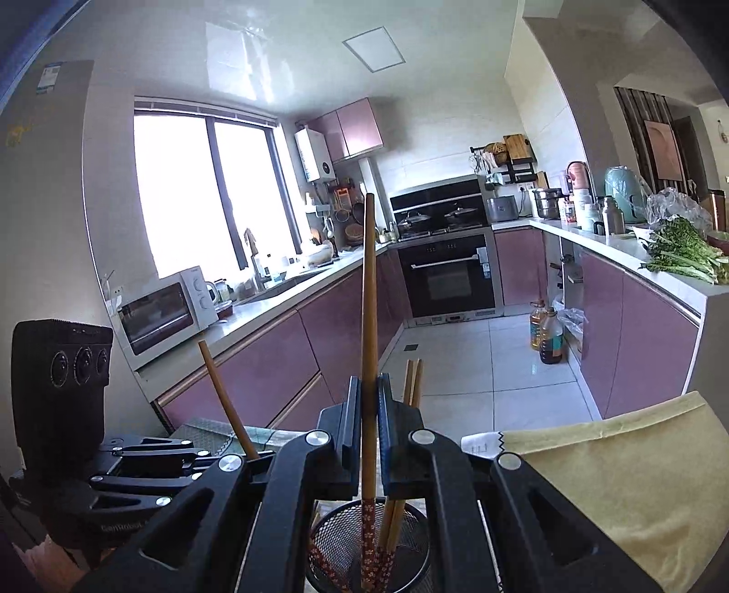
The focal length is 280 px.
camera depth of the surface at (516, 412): 1.19 meters
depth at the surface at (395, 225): 2.64 meters
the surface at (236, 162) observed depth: 1.72 meters
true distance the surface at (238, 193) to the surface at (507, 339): 2.22 meters
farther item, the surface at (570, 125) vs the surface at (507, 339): the surface at (507, 339)
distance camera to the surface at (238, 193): 1.74 meters
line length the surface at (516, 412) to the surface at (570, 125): 1.66 meters
